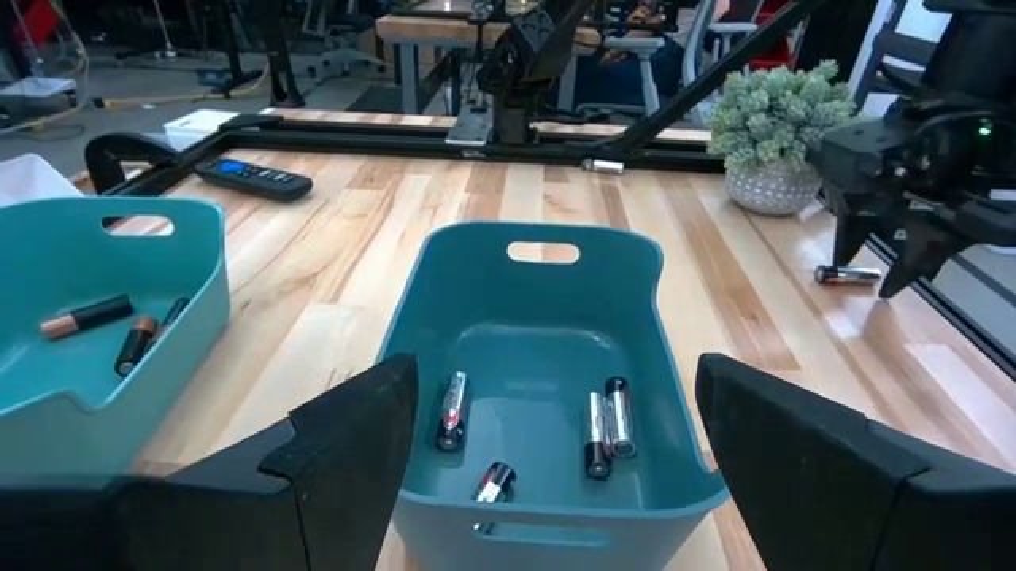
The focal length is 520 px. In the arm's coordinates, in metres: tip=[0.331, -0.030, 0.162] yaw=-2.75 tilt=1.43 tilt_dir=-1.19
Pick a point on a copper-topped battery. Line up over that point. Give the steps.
Copper-topped battery: at (115, 308)
Going straight down, the gripper lands: below the picture
Error right in the picture ≈ -0.282 m
Error up in the picture ≈ 0.216 m
Picture right, in the arm's axes = (cos(yaw), sin(yaw)) = (cos(-2.75), sin(-2.75)) = (-0.924, -0.382)
Picture up, in the arm's axes = (-sin(yaw), cos(yaw)) = (0.382, -0.924)
Move = error right × picture right + error up × picture up = -0.282 × (-0.924, -0.382) + 0.216 × (0.382, -0.924) = (0.343, -0.092) m
New position = tip + move = (0.331, -0.030) + (0.343, -0.092) = (0.674, -0.122) m
Distance to move = √(0.343² + (-0.092)²) = 0.355 m
Lined up before moving (within 0.02 m)? 0.355 ≥ 0.02, so no
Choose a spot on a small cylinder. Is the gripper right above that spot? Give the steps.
Small cylinder: at (143, 330)
Going straight down, the gripper lands: below the picture
Error right in the picture ≈ -0.244 m
Error up in the picture ≈ 0.188 m
Picture right, in the arm's axes = (cos(yaw), sin(yaw)) = (cos(-2.75), sin(-2.75)) = (-0.924, -0.382)
Picture up, in the arm's axes = (-sin(yaw), cos(yaw)) = (0.382, -0.924)
Move = error right × picture right + error up × picture up = -0.244 × (-0.924, -0.382) + 0.188 × (0.382, -0.924) = (0.297, -0.081) m
New position = tip + move = (0.331, -0.030) + (0.297, -0.081) = (0.628, -0.111) m
Distance to move = √(0.297² + (-0.081)²) = 0.308 m
Lined up (within 0.02 m)? 0.308 ≥ 0.02, so no
